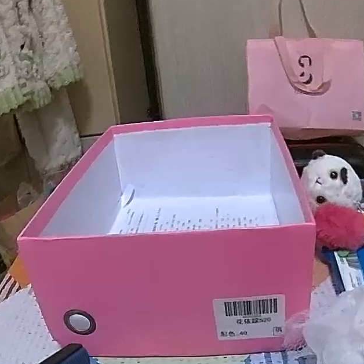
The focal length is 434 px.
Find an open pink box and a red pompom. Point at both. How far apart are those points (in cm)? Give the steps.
Open pink box: at (173, 273), depth ~ 27.8 cm
Red pompom: at (337, 225), depth ~ 38.2 cm
Gap in the image plane ~ 14.0 cm
Depth gap = 38.2 - 27.8 = 10.4 cm
Total distance = sqrt(gap in the image plane**2 + depth gap**2) = sqrt(14.0**2 + 10.4**2) = 17.4 cm
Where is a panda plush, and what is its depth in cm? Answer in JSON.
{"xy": [333, 176], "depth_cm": 45.8}
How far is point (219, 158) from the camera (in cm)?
52.7
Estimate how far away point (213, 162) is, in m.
0.53
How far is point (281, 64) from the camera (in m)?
1.02
